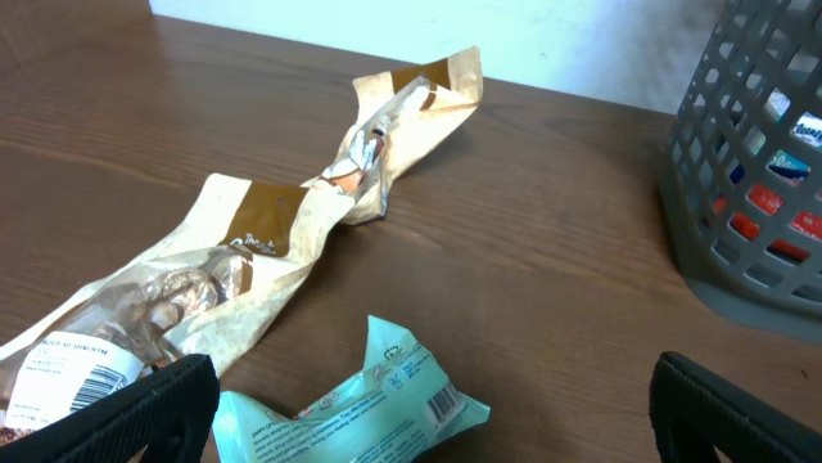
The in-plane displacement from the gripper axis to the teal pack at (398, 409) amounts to 0.6 cm left and 8.3 cm down.
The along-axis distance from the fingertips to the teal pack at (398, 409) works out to 6.3 cm.
